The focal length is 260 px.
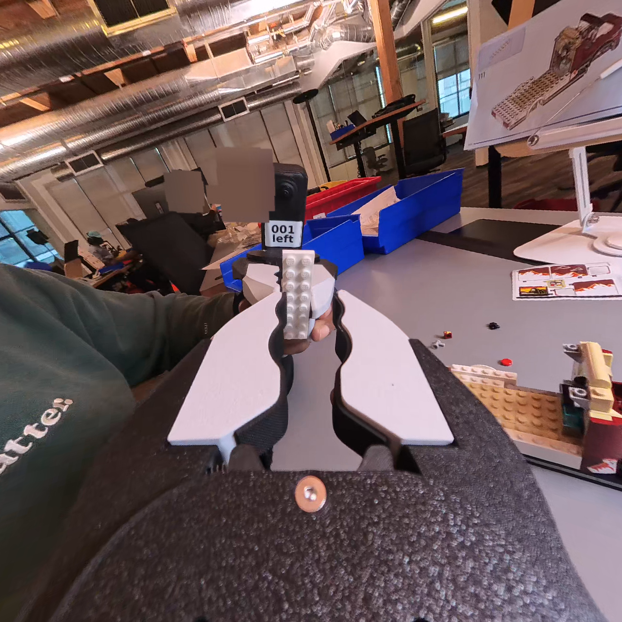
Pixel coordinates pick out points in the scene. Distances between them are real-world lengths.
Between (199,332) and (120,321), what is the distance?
0.105 metres

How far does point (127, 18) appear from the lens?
241.0 centimetres

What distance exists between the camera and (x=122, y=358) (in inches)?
14.47

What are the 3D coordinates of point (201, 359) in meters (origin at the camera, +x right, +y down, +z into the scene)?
(-0.036, 0.016, 0.086)

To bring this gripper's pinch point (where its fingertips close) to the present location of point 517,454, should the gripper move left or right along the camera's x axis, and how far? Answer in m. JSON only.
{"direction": "right", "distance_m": 0.048}

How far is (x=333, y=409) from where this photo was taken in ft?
0.258

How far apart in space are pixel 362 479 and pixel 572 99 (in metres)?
0.455

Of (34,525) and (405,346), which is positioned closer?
(405,346)

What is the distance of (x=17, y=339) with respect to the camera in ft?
0.860

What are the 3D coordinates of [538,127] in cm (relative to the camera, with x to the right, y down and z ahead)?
(28.4, -22.9, 32.5)

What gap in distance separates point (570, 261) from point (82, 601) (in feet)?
1.654

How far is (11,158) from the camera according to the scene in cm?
446.5

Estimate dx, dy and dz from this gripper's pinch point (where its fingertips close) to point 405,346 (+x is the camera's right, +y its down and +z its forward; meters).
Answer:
(0.034, 0.021, -0.053)

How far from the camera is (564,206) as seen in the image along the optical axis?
164.6 cm

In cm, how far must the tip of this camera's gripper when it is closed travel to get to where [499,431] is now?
10.0

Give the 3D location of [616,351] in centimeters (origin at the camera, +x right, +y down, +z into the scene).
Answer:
(26.8, 3.6, 22.9)

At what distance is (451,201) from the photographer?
64.0cm

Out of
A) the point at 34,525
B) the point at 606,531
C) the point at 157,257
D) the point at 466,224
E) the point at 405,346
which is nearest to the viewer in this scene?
the point at 405,346

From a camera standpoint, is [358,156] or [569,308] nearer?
[569,308]

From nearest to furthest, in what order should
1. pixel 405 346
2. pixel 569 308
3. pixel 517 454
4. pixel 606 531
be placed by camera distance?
pixel 517 454 → pixel 405 346 → pixel 606 531 → pixel 569 308

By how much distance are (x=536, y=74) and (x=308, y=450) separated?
508mm

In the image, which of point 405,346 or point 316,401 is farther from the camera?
point 316,401

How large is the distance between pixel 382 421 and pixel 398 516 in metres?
0.022

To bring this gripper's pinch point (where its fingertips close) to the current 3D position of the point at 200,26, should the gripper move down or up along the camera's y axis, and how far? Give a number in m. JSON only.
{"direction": "up", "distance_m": 2.979}

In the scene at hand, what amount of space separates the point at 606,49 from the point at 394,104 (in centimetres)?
335.8

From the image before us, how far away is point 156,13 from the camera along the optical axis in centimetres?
238.7

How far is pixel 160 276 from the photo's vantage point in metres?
3.914
